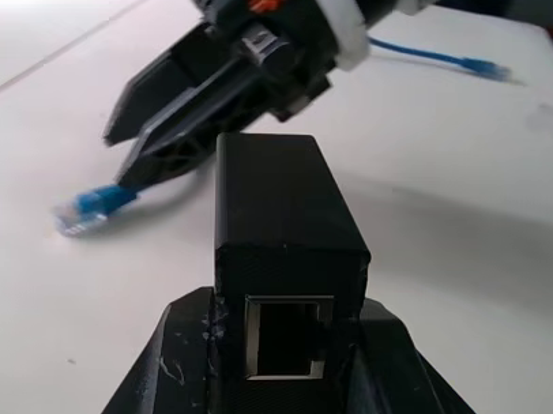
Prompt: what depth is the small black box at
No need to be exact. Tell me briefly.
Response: Maybe 74 mm.

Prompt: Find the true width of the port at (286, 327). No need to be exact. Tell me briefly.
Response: 11 mm, roughly.

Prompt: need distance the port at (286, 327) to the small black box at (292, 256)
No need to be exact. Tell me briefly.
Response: Somewhere around 10 mm.

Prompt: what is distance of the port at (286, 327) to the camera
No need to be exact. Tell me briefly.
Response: 77 mm, roughly.

